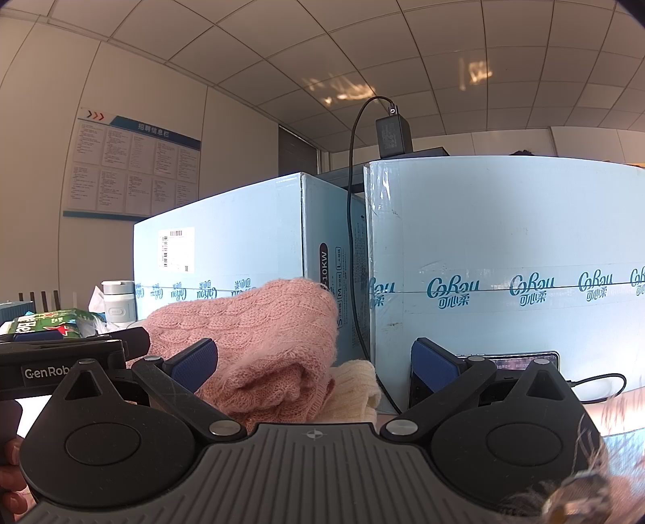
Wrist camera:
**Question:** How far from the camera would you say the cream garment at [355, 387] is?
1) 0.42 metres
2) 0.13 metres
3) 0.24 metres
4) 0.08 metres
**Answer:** 3

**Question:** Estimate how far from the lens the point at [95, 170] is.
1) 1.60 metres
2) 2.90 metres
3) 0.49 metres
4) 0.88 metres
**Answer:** 1

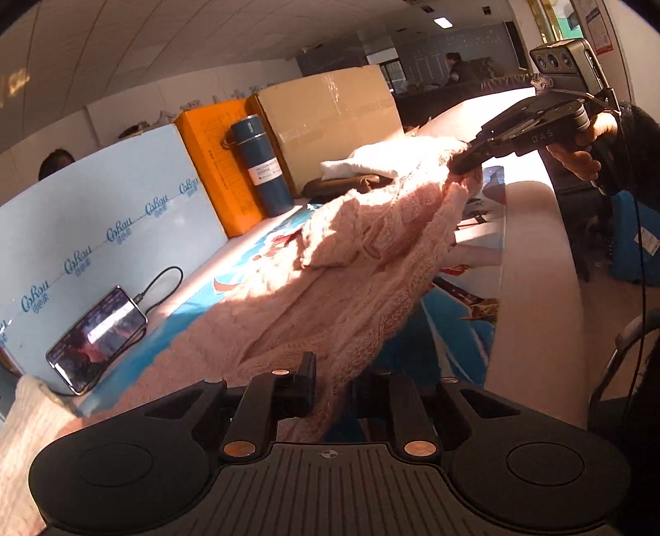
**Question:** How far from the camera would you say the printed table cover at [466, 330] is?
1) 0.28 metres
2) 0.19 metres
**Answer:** 2

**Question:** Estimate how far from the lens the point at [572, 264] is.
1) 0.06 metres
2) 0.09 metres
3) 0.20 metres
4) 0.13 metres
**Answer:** 3

